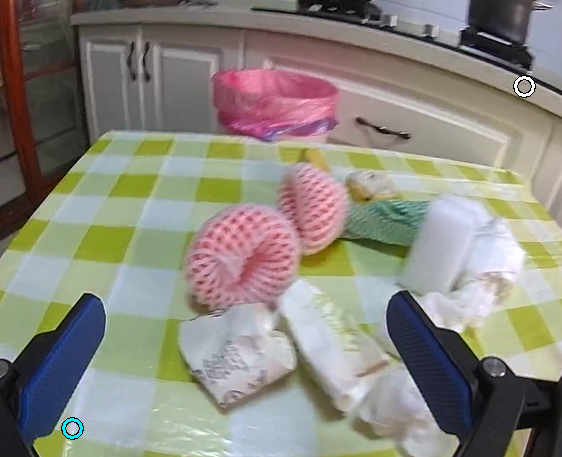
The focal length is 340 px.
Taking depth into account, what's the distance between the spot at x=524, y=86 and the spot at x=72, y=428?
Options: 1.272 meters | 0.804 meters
0.804 meters
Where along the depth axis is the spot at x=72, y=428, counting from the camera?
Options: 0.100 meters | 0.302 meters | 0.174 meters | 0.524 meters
0.174 meters
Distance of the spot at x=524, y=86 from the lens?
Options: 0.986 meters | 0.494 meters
0.494 meters
